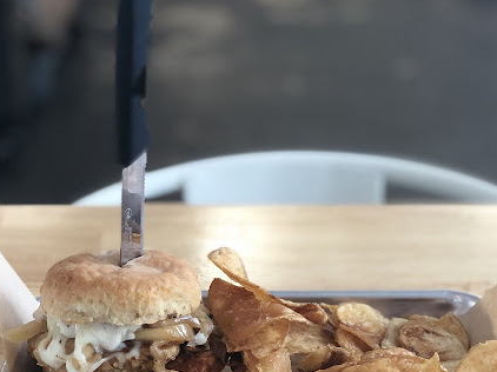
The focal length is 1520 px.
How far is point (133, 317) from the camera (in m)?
0.906
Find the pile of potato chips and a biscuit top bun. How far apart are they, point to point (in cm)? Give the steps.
Pile of potato chips: at (344, 371), depth: about 90.1 cm
Biscuit top bun: at (120, 289), depth: about 90.4 cm
Offset across the image: about 14.2 cm
Depth offset = 90.4 - 90.1 = 0.3 cm
Total distance = sqrt(offset across the image^2 + depth offset^2) = sqrt(14.2^2 + 0.3^2) = 14.2 cm
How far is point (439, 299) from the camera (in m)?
1.058
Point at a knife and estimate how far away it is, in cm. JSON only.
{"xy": [132, 92], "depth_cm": 85.9}
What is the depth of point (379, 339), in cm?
99.1
